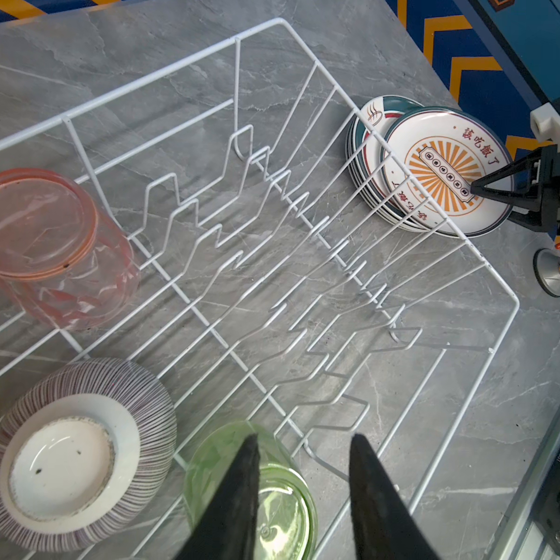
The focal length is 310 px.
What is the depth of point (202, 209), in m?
0.328
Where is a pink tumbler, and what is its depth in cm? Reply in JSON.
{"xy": [53, 251], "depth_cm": 17.3}
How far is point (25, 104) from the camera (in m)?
0.295
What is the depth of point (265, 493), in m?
0.179
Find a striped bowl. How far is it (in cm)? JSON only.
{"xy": [113, 378], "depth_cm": 21.4}
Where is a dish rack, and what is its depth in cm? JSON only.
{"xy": [293, 298], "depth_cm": 33.8}
